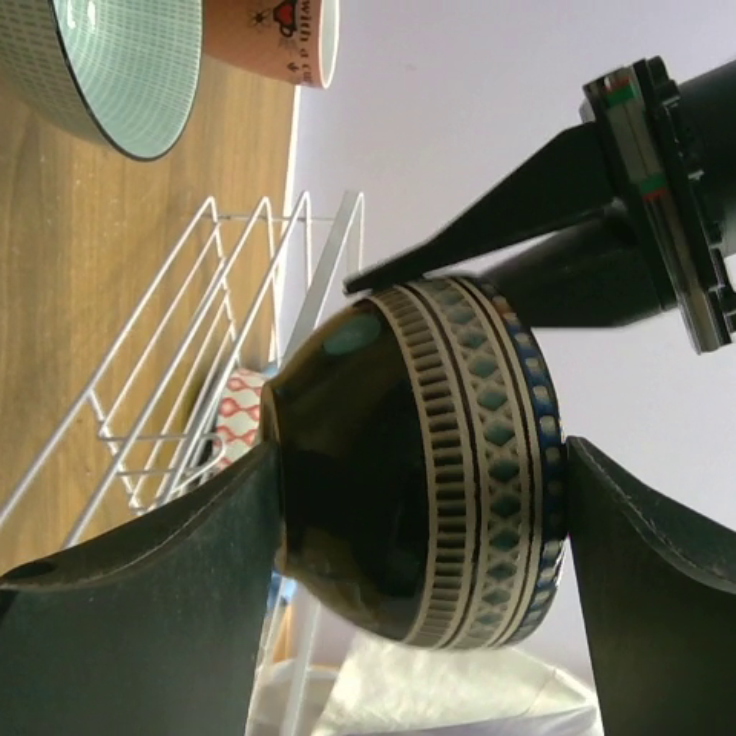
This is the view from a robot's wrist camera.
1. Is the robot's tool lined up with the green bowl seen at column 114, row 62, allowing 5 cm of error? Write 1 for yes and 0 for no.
0
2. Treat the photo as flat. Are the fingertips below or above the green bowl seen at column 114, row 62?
below
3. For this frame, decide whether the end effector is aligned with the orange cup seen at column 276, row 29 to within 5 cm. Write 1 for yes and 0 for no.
0
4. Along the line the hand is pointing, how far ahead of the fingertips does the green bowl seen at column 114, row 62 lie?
~17.1 cm
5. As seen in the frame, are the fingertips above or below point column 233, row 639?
above
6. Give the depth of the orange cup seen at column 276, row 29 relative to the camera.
~35.3 cm
